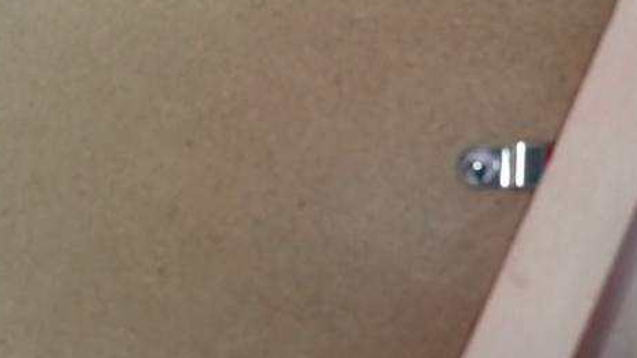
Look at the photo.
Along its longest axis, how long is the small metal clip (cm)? around 1.5 cm
